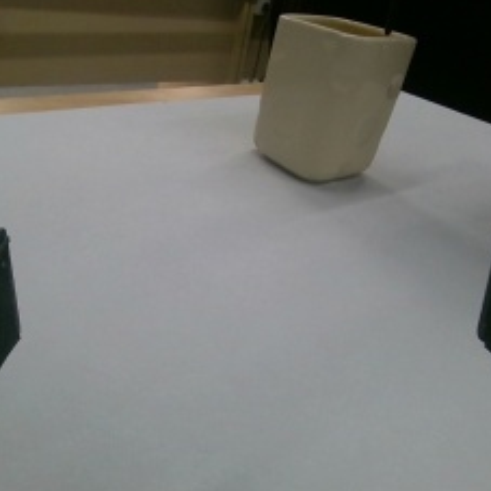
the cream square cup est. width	9.7 centimeters.
